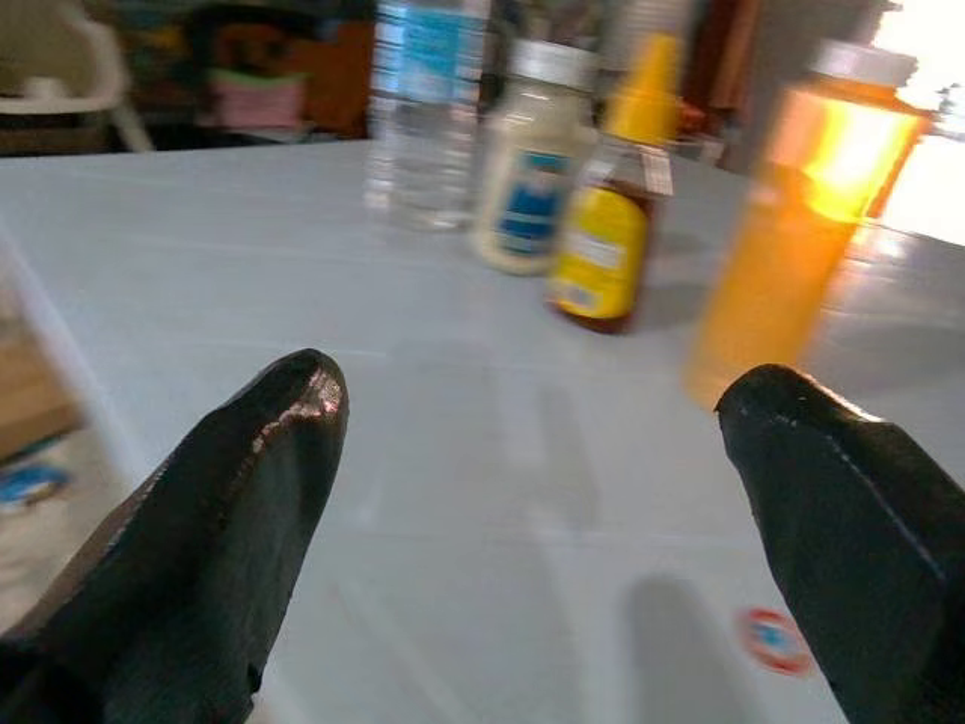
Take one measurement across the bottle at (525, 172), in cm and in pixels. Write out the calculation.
True span ≈ 14.2 cm
Edge pixels: (492, 265), (570, 48)
Span in pixels = sqrt((570 - 492)^2 + (265 - 48)^2) = 231 px
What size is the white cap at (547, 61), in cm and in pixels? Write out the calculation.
True span ≈ 5.1 cm
Edge pixels: (512, 54), (593, 72)
Span in pixels = sqrt((593 - 512)^2 + (72 - 54)^2) = 83 px
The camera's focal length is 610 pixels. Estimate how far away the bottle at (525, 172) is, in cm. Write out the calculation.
Distance = focal length * true span / span in pixels = 610 * 14.2 / 231 = 37.5 cm
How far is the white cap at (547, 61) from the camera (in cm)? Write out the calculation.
Distance = focal length * true span / span in pixels = 610 * 5.1 / 83 = 37.5 cm
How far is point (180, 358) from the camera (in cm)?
29.1
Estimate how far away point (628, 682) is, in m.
0.18
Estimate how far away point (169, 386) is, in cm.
27.2
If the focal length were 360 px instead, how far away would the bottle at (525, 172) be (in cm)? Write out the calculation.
Distance = focal length * true span / span in pixels = 360 * 14.2 / 231 = 22.1 cm
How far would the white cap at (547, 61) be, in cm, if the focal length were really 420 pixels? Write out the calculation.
Distance = focal length * true span / span in pixels = 420 * 5.1 / 83 = 25.8 cm
